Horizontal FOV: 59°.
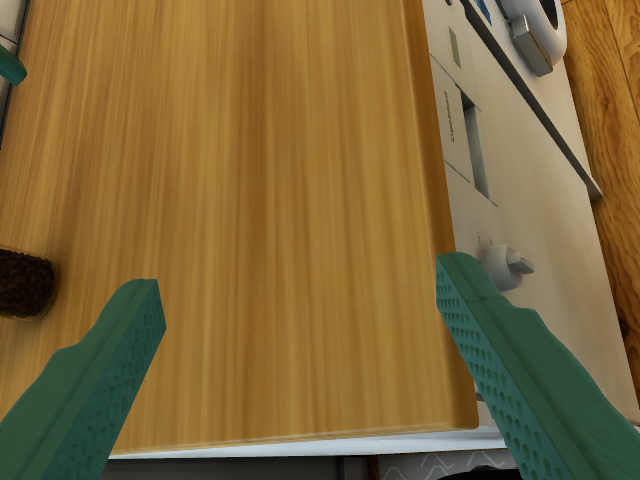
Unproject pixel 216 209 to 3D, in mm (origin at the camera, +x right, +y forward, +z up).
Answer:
(-86, 468, 25)

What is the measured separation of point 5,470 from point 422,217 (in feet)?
0.924

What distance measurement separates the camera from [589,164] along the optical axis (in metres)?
1.202

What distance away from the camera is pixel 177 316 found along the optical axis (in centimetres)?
46.0

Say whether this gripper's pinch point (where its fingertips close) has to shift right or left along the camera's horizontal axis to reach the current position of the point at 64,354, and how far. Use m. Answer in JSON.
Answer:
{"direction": "left", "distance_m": 0.050}

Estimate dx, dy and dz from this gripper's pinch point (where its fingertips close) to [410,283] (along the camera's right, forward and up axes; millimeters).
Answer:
(60, 169, -11)

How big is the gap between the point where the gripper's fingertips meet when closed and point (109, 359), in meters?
0.060

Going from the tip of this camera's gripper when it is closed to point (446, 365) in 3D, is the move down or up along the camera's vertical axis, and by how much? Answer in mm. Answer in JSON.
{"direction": "down", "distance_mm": 54}

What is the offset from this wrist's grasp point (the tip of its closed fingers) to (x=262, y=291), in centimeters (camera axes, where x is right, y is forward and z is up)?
(-3.5, 24.2, -2.2)

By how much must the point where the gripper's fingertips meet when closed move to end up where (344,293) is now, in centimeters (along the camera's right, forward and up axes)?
(2.2, 19.6, -1.9)

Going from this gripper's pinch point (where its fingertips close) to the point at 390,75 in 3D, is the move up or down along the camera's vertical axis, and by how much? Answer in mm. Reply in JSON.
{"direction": "up", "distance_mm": 130}

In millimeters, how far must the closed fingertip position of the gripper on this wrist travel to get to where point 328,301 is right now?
204

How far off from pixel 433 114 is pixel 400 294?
0.446 ft

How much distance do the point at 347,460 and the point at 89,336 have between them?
1.229 meters

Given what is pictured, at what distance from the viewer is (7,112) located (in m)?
0.839

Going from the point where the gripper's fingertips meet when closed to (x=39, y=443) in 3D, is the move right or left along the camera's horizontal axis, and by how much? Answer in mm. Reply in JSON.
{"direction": "left", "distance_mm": 42}

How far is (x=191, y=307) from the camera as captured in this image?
1.483ft

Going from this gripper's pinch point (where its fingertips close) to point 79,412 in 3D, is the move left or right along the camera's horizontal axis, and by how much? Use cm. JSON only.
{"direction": "left", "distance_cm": 3.9}

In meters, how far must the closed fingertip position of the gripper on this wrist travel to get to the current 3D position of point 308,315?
0.212

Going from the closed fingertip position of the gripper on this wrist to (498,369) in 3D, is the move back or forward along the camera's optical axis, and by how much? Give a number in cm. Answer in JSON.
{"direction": "back", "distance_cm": 5.4}
